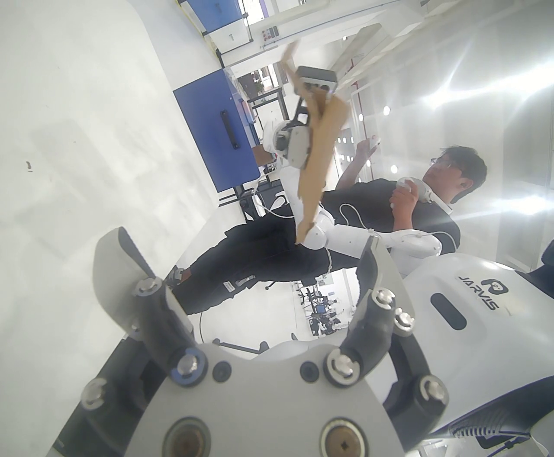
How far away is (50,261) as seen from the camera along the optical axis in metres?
0.192

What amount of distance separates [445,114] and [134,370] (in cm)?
634.5

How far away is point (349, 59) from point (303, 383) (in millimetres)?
8290

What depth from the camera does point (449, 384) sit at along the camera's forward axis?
0.269 m

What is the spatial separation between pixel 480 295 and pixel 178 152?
676mm

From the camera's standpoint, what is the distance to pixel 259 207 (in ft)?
11.615

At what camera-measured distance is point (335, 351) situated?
62mm

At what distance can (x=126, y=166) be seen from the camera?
33.5 cm

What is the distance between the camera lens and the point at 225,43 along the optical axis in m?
4.928

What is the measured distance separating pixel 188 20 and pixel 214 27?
0.835 metres

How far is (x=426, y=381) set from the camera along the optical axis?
2.47 inches

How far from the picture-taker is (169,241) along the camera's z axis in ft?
1.284

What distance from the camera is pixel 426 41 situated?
4.248 metres

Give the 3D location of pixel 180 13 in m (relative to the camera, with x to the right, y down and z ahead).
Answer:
(-1.532, -3.722, 3.289)

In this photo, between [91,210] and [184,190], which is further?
[184,190]

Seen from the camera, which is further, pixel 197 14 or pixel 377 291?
pixel 197 14

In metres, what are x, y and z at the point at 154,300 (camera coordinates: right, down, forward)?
(-0.042, 0.026, 0.074)

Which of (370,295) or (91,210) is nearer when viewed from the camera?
(370,295)

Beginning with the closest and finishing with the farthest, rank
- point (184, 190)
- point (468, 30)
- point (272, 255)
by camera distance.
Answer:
point (184, 190)
point (272, 255)
point (468, 30)

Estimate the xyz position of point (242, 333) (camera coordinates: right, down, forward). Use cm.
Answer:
(-28.8, 112.7, 219.0)

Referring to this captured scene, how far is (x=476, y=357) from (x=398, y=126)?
690.5 cm

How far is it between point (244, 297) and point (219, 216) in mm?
1101

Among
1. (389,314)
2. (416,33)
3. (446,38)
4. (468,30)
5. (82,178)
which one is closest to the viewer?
(389,314)
